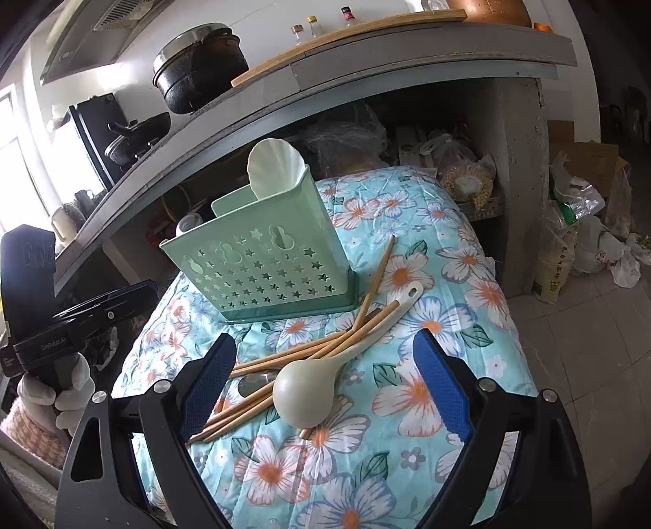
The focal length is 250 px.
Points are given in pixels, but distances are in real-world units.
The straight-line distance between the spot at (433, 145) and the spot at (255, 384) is 27 inches.
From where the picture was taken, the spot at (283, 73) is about 13 inches away.
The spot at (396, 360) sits 8 inches from the camera.
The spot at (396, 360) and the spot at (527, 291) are 30 inches apart.
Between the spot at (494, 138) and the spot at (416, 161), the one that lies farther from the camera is the spot at (416, 161).
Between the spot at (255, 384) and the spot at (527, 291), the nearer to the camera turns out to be the spot at (255, 384).
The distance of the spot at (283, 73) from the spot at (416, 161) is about 17 inches.
